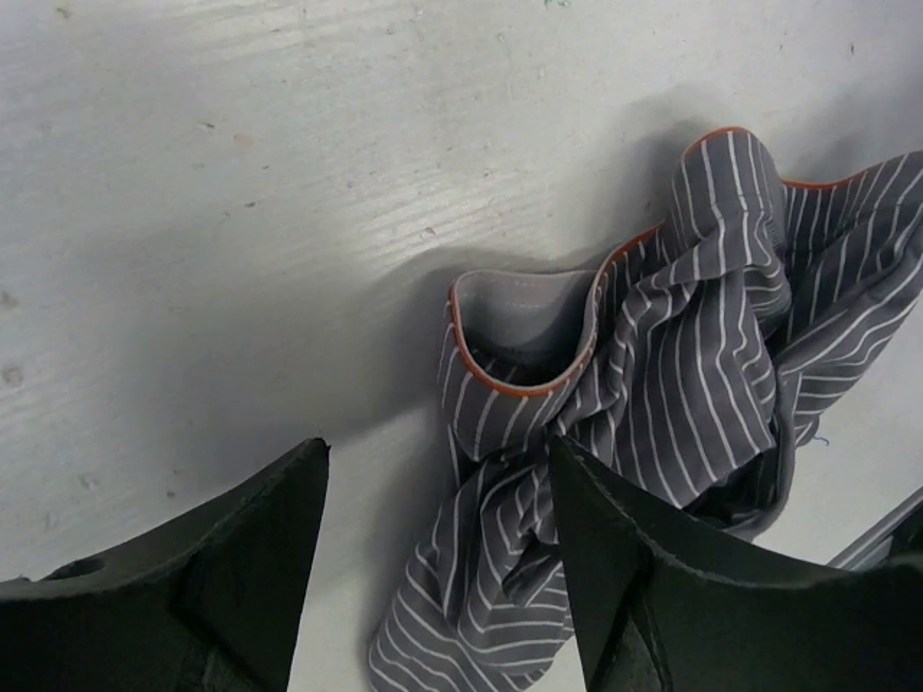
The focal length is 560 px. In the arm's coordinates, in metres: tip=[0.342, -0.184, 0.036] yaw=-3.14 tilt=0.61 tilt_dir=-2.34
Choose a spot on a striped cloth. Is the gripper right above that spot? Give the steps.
Striped cloth: pixel (694, 359)
Where the gripper would land: (409, 405)
Gap right in the image ≈ 0.075 m
Gap up in the image ≈ 0.015 m
Image right, in the arm's axes = (cos(yaw), sin(yaw)) = (cos(-3.14), sin(-3.14)) = (-1.000, -0.002)
Image up, in the arm's axes = (-sin(yaw), cos(yaw)) = (0.002, -1.000)
Move = gap right × image right + gap up × image up = 0.075 × (-1.000, -0.002) + 0.015 × (0.002, -1.000) = (-0.075, -0.015) m
New position = tip + move = (0.342, -0.184) + (-0.075, -0.015) = (0.267, -0.199) m
Distance to move = √((-0.075)² + (-0.015)²) = 0.076 m
Lined up (within 0.02 m)? 0.076 ≥ 0.02, so no
